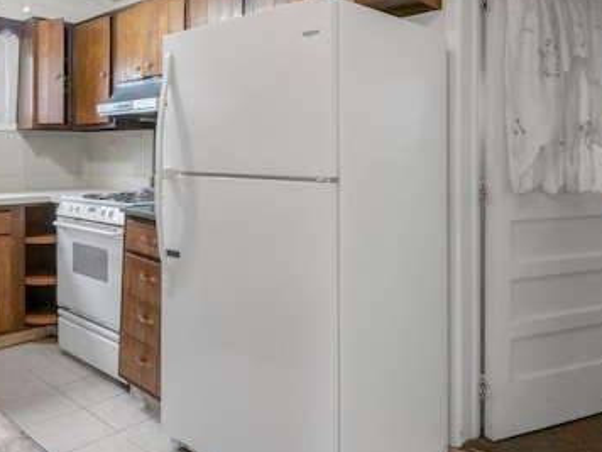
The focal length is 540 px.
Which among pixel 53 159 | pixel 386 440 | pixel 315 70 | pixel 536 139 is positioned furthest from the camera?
pixel 53 159

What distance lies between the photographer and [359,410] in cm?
176

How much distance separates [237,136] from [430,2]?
3.36 ft

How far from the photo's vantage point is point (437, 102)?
214 centimetres

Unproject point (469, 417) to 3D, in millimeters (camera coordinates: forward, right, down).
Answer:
(2405, 687, 783)

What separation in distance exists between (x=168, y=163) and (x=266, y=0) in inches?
39.4

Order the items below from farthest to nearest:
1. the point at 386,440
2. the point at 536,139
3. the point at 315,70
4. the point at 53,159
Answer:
the point at 53,159 → the point at 536,139 → the point at 386,440 → the point at 315,70

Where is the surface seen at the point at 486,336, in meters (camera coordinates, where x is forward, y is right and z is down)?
(2.40, 0.76, 0.45)

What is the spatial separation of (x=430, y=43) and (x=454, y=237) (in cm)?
79

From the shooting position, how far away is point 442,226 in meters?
2.21

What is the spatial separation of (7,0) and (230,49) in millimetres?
2647

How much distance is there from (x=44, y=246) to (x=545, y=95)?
10.2ft

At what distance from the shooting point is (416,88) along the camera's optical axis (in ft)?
6.48

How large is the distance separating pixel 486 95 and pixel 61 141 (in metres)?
3.14

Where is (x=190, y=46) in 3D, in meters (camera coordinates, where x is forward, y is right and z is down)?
(1.97, -0.42, -0.69)

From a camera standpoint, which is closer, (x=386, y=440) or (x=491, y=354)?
(x=386, y=440)

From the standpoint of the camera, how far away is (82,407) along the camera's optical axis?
257 centimetres

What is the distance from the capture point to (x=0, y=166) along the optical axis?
144 inches

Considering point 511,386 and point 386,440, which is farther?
point 511,386

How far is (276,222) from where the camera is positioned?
5.75 feet

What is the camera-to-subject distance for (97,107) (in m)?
3.30

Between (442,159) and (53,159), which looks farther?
(53,159)

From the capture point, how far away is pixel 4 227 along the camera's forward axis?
10.4 ft
